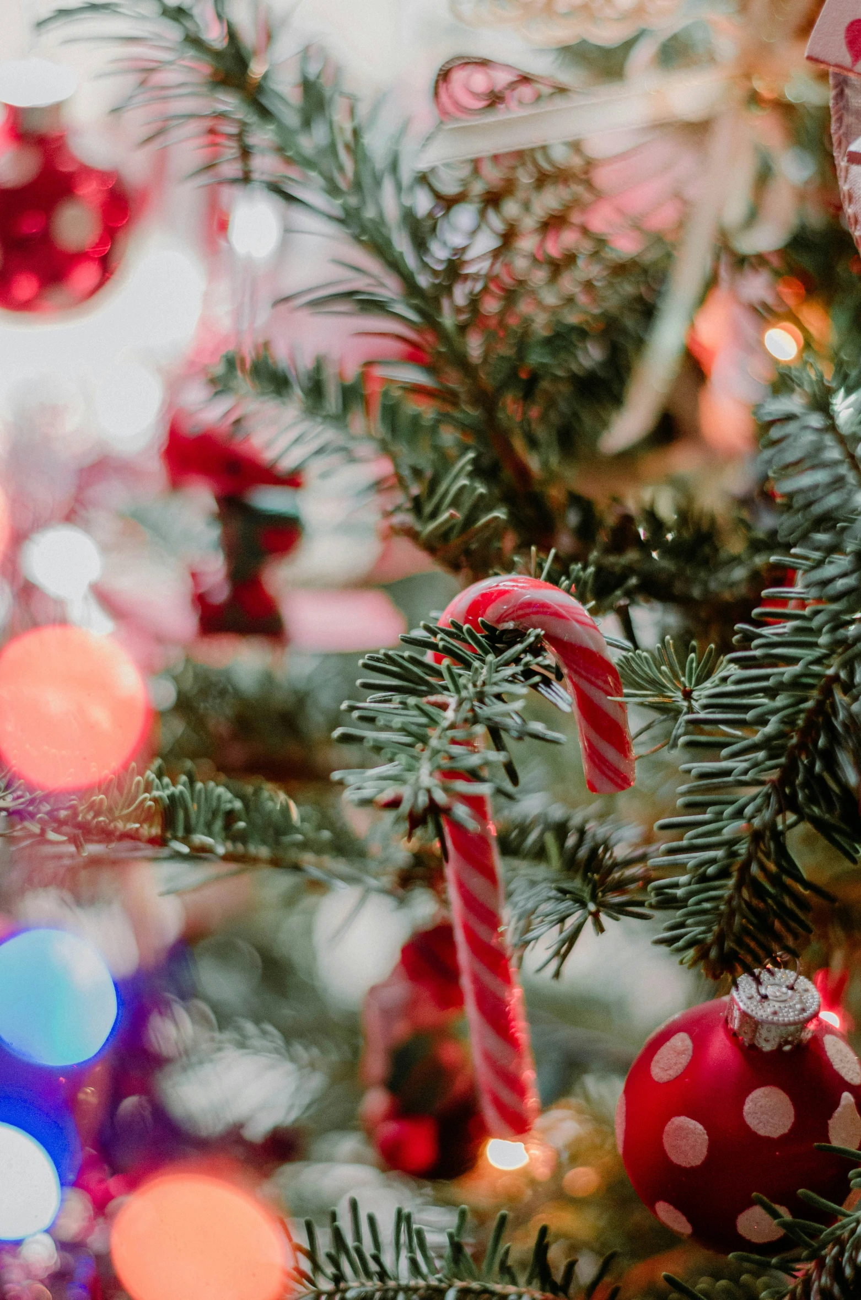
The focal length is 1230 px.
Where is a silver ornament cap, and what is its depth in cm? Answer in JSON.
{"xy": [773, 1009], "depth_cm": 28.8}
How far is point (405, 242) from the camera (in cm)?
37.1
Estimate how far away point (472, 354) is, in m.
0.380
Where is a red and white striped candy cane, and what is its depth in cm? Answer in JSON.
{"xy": [480, 844], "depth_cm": 27.8}
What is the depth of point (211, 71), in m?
0.356
